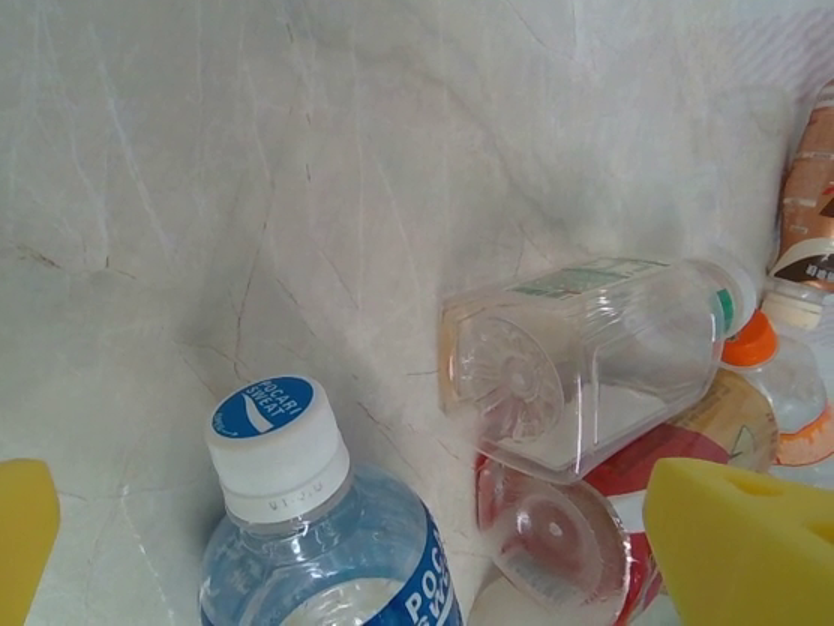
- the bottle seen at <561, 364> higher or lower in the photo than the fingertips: Higher
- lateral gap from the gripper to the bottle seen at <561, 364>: Right by 6.4 centimeters
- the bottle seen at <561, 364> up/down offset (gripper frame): Down by 3.0 centimeters
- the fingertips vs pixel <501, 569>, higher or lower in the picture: Higher
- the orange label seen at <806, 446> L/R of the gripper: Right
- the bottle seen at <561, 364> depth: 17.4 centimeters
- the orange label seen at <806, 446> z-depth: 33.6 centimeters
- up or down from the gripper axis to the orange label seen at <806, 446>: Down
